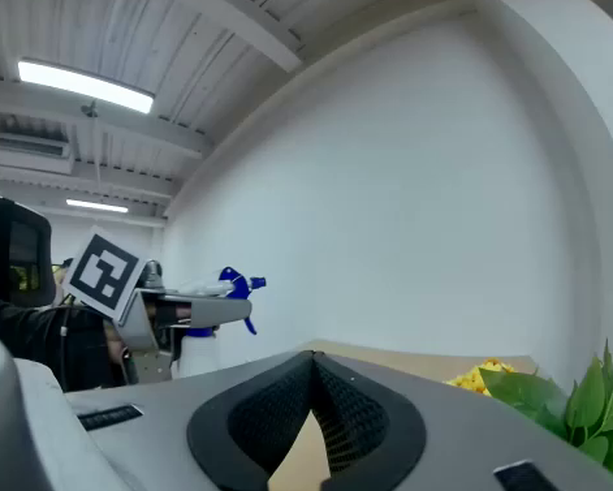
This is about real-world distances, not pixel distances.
The distance separating point (387, 176) and point (301, 197) is roughly 0.56m.
Taking depth into account, point (272, 222) and point (279, 124) are 0.85m apart.
From the viewpoint of this photo, point (167, 184) is 2.94m away.
